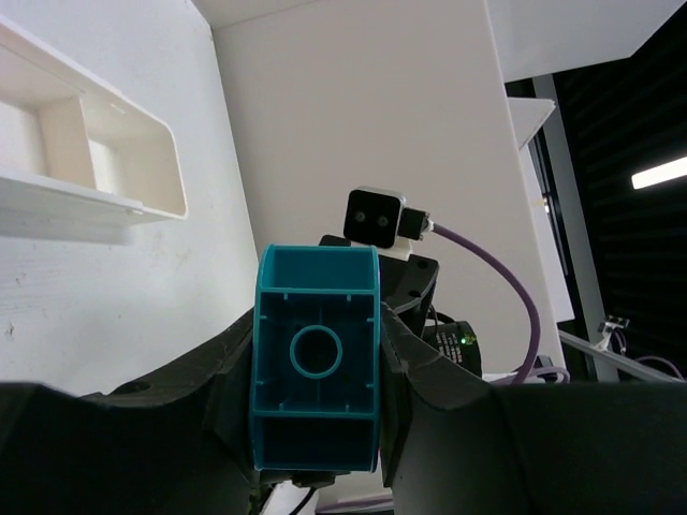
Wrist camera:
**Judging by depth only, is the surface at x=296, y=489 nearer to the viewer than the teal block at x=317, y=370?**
No.

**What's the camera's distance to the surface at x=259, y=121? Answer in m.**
0.855 m.

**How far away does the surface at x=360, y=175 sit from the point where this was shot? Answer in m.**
0.836 m.

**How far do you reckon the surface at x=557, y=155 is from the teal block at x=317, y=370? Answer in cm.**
392.7 cm.

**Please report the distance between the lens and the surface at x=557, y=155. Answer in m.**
3.482 m.

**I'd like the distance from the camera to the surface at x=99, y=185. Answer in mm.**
378 mm.

